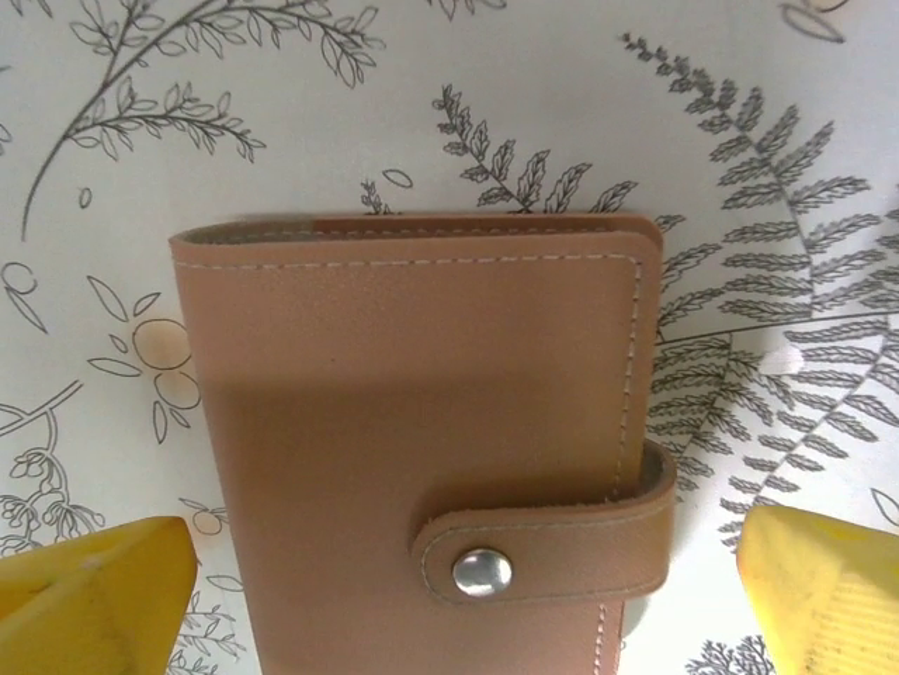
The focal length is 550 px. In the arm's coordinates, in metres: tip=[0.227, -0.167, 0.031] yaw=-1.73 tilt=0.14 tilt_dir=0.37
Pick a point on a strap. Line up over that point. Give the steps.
Strap: pixel (562, 540)
Going straight down, the gripper lands at: (464, 538)
Error right in the picture ~ 0.015 m
Error up in the picture ~ 0.005 m
Picture right, in the arm's axes = (cos(yaw), sin(yaw)) = (cos(-1.73), sin(-1.73)) = (-0.159, -0.987)
Picture up, in the arm's axes = (-sin(yaw), cos(yaw)) = (0.987, -0.159)
Move = error right * picture right + error up * picture up = 0.015 * (-0.159, -0.987) + 0.005 * (0.987, -0.159) = (0.003, -0.016) m
Goal = tip + move = (0.227, -0.167) + (0.003, -0.016) = (0.230, -0.183) m
Length of the move = sqrt(0.003**2 + (-0.016)**2) = 0.016 m
Lined up already (within 0.02 m)? 0.016 < 0.02, so yes
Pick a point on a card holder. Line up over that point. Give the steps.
Card holder: pixel (423, 408)
Going straight down, the gripper lands at: (464, 538)
Error right in the picture ~ -0.006 m
Error up in the picture ~ 0.025 m
Picture right, in the arm's axes = (cos(yaw), sin(yaw)) = (cos(-1.73), sin(-1.73)) = (-0.159, -0.987)
Picture up, in the arm's axes = (-sin(yaw), cos(yaw)) = (0.987, -0.159)
Move = error right * picture right + error up * picture up = -0.006 * (-0.159, -0.987) + 0.025 * (0.987, -0.159) = (0.026, 0.002) m
Goal = tip + move = (0.227, -0.167) + (0.026, 0.002) = (0.253, -0.165) m
Length of the move = sqrt(0.026**2 + 0.002**2) = 0.026 m
Lined up already (within 0.02 m)? 0.026 >= 0.02, so no
